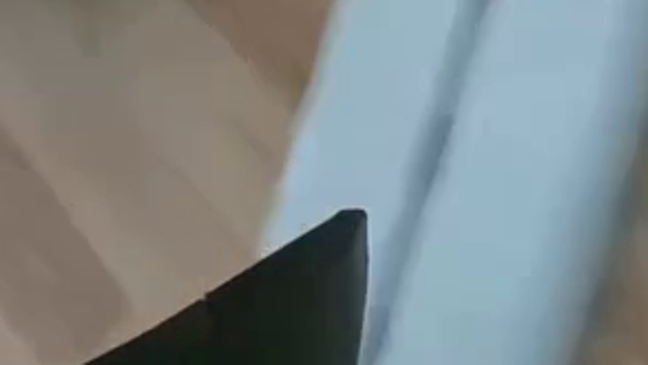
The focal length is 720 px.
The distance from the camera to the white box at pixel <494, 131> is 16.3 cm.
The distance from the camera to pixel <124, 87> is 27.8 cm.
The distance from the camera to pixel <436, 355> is 15.8 cm.
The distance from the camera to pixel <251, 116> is 24.8 cm.
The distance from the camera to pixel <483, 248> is 15.7 cm.
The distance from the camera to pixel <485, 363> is 15.1 cm.
